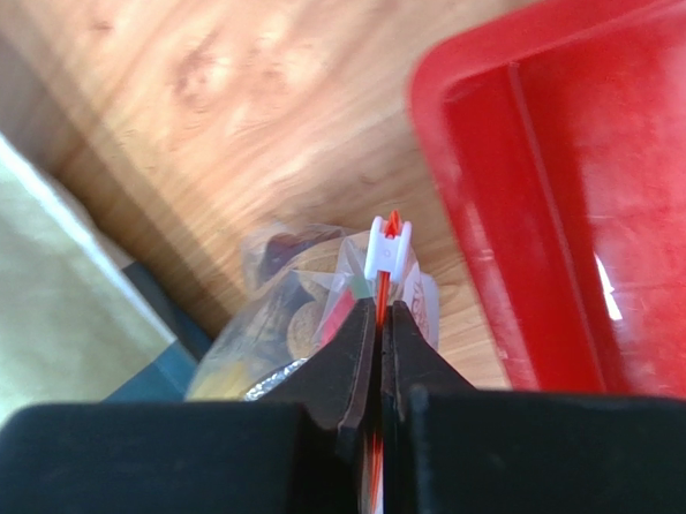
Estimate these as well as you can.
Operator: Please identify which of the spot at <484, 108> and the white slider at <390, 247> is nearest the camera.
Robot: the white slider at <390, 247>
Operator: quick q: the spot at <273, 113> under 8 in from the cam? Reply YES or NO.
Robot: NO
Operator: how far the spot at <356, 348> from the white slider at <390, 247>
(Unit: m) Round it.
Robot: approximately 0.04 m
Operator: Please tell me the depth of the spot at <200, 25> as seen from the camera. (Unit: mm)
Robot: approximately 284 mm
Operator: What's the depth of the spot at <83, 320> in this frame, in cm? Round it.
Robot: approximately 34 cm
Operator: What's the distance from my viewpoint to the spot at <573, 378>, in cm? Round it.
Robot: approximately 24 cm
